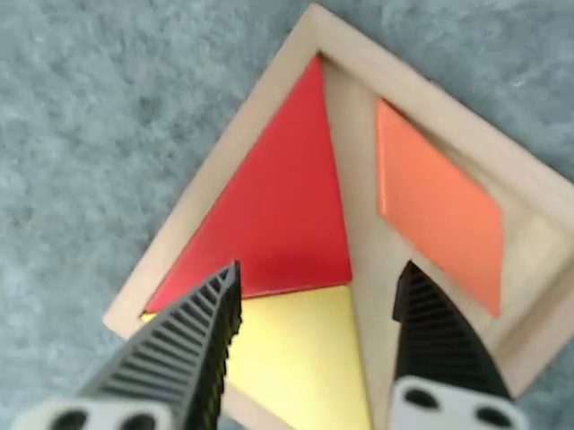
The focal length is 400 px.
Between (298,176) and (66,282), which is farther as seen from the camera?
(66,282)

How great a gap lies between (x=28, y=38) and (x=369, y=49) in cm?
11.1

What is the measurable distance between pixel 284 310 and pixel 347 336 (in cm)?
2.1

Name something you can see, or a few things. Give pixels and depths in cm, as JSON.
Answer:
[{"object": "yellow triangle", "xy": [300, 350], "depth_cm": 12.9}, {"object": "red triangle", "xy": [270, 206], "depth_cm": 12.3}, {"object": "orange parallelogram", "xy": [439, 210], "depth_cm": 11.9}]

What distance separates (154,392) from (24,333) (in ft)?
0.327

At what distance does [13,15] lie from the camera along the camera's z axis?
5.22 inches

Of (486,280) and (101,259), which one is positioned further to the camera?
(101,259)

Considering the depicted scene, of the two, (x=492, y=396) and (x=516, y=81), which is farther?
(x=516, y=81)

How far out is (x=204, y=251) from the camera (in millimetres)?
127

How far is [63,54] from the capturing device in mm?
133

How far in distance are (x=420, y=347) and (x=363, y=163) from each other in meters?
0.059

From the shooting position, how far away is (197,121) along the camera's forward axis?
13.2 centimetres

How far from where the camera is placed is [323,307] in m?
0.126

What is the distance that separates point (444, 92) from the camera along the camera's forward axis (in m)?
0.116

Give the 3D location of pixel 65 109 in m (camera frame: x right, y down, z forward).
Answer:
(-0.073, -0.035, 0.136)

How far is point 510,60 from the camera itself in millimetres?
122

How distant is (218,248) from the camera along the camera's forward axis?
0.415 ft

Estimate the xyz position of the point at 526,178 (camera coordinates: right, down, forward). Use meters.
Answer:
(0.069, -0.011, 0.117)
